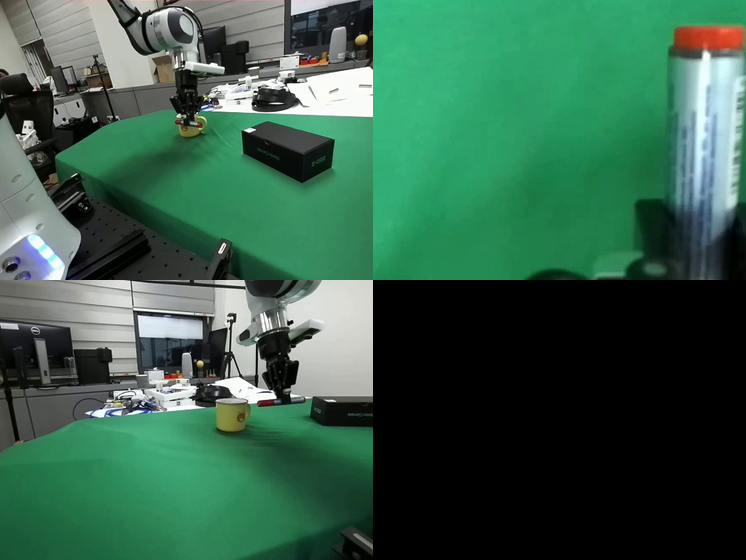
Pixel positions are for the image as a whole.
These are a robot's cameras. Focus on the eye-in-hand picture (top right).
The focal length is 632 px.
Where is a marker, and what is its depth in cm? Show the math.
Position in the image: (707, 126)
Edge pixels: (671, 180), (739, 180)
Size in the image = 739 - 671 = 68 px
Actual size ≈ 1.7 cm
Depth = focal length * actual size / size in the image = 632 * 1.7 / 68 = 15.8 cm
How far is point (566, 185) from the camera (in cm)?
24.8
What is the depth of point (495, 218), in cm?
24.4
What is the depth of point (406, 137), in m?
0.229
